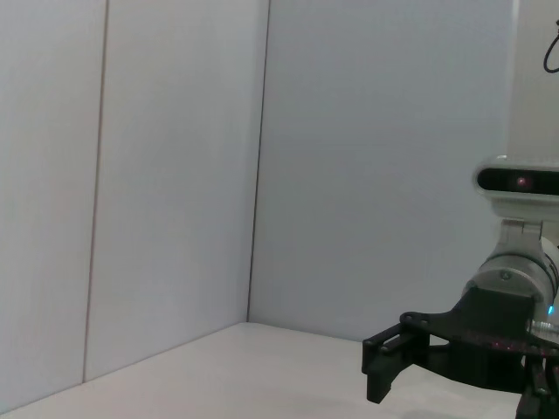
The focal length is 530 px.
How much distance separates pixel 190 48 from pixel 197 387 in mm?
441

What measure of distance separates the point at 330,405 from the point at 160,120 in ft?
1.308

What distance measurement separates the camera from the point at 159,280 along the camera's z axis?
703 millimetres

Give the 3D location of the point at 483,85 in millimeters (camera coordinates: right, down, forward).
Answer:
(309, -187, 792)

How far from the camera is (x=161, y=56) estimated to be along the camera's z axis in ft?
2.199

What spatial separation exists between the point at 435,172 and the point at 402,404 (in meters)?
0.366

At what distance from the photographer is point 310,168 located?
0.902 m

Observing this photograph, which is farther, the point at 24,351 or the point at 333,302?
the point at 333,302

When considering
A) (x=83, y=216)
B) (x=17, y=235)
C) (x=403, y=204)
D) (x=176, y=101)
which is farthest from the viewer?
(x=403, y=204)

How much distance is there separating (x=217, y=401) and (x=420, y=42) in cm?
60.2

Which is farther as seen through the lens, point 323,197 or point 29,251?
point 323,197

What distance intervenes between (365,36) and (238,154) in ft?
0.912

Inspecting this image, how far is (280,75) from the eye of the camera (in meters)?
0.921

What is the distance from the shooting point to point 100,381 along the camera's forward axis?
0.604 m

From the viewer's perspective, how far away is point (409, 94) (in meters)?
0.835

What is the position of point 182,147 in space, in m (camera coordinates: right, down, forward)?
(-0.125, -0.088, 0.728)

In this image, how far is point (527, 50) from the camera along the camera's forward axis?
145.9 centimetres

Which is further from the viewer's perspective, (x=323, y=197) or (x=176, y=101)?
(x=323, y=197)

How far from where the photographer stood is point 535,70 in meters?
1.454

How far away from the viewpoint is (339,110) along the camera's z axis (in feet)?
2.886

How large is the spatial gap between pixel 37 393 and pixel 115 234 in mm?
184

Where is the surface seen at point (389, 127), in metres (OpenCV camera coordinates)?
(0.183, -0.135, 0.848)

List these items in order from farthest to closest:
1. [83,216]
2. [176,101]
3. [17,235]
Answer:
[176,101] > [83,216] > [17,235]
